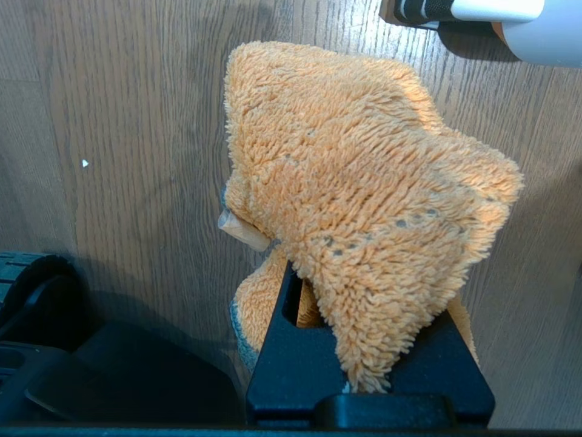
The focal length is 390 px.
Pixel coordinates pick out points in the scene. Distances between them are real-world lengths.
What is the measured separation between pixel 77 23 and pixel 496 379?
2.110ft

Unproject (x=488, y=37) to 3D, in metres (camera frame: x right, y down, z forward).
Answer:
(0.180, -0.165, 0.344)

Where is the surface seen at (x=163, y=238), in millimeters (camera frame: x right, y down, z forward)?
(-151, 24, 475)

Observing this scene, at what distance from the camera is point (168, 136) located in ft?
1.379

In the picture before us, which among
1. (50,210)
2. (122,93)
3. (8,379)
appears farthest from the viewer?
(50,210)

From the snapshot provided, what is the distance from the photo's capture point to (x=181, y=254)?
0.481 m

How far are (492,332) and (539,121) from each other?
267 millimetres

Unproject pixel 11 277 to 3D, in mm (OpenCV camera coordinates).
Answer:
(-283, 60, 415)

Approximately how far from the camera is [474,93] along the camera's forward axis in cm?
36.4

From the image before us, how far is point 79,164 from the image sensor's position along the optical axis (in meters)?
0.446

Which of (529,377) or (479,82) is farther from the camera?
(529,377)

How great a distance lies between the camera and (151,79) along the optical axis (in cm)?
39.7

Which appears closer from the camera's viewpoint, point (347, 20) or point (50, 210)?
point (347, 20)

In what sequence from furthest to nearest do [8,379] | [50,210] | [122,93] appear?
[50,210] → [122,93] → [8,379]

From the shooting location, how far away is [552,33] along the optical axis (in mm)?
215

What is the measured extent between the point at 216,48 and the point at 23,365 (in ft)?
1.099

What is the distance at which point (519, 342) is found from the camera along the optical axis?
48.2 cm

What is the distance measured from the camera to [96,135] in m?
0.430

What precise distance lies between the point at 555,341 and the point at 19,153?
0.675m

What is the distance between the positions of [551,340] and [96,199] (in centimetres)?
58.2

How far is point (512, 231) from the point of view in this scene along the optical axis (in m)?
0.419

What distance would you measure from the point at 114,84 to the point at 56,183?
142mm

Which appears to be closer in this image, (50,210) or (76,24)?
(76,24)
